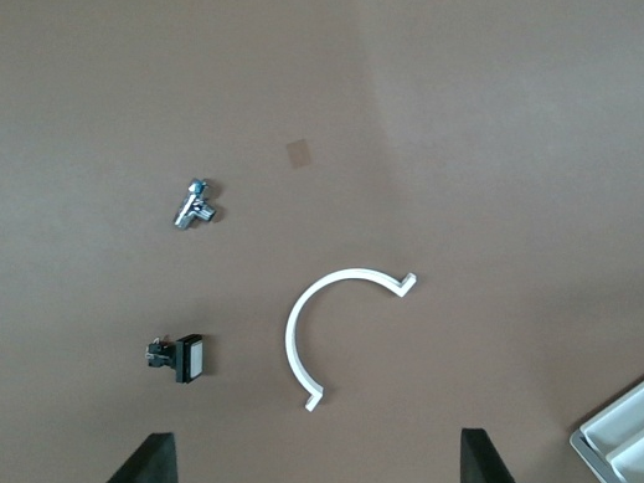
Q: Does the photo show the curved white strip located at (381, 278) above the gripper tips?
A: yes
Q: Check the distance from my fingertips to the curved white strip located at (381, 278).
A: about 381 mm
